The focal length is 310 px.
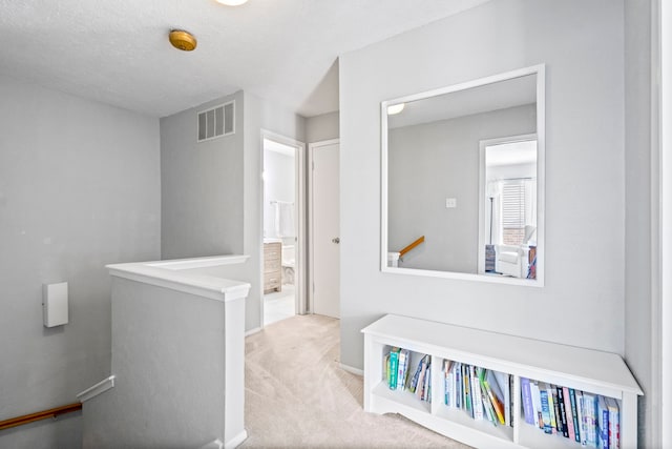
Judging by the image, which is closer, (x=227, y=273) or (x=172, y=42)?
(x=172, y=42)

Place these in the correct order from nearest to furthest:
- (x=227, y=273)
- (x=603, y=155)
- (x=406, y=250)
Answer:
(x=603, y=155) → (x=406, y=250) → (x=227, y=273)

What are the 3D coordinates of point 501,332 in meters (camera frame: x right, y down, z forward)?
(0.91, 0.59, 1.70)

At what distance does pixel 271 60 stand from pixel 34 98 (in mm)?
2367

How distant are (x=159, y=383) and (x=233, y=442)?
639 millimetres

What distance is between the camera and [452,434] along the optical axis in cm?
151

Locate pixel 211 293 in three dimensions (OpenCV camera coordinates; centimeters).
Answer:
(-59, 33, 147)

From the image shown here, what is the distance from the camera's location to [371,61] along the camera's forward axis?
2174mm

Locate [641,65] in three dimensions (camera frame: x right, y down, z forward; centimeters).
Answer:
(115, -60, 116)

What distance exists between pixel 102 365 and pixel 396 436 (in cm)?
334

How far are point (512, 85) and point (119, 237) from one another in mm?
3965

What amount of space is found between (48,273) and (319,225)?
2.70 metres

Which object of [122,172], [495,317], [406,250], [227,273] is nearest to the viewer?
[495,317]

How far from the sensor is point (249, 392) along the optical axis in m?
1.97

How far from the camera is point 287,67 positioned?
2604mm

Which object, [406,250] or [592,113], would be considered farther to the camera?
[406,250]

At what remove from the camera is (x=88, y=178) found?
3277mm

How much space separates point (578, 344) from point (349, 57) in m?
2.25

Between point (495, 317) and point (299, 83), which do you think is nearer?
point (495, 317)

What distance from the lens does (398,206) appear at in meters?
2.09

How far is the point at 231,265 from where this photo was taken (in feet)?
9.59

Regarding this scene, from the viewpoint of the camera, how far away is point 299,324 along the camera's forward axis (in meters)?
3.31

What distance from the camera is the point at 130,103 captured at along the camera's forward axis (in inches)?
133
